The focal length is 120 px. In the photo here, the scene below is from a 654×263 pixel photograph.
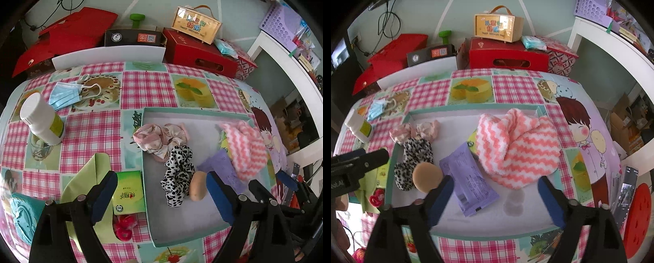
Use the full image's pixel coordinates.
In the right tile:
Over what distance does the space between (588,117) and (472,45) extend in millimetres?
506

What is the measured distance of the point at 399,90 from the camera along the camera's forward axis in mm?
304

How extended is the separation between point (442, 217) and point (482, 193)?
3.19 inches

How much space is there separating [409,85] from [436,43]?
1.331 ft

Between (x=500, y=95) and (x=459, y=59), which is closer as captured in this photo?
(x=500, y=95)

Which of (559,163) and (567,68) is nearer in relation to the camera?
(559,163)

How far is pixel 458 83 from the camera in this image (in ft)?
1.02

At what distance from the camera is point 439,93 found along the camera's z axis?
0.29 meters

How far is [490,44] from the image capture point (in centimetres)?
39.8

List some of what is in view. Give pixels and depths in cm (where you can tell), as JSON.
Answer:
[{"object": "pink scrunchie", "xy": [416, 131], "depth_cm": 20.8}, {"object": "teal-rimmed tray", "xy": [472, 108], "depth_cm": 24.4}, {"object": "phone", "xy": [626, 192]}, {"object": "purple packet", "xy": [470, 180], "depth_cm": 17.7}, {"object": "pink zigzag towel", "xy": [519, 147], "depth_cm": 19.0}, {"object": "leopard scrunchie", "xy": [416, 155], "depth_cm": 18.2}]

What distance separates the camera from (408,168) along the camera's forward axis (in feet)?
0.54

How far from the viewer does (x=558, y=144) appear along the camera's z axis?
0.19 m

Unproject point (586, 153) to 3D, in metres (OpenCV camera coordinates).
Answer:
(0.206, 0.025, 0.221)

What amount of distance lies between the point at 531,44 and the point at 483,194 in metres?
0.55

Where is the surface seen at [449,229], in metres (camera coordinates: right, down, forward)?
(-0.072, 0.137, 0.151)

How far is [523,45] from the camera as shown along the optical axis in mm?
419

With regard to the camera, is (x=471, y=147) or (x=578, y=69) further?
(x=578, y=69)

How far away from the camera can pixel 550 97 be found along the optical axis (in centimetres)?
30.4
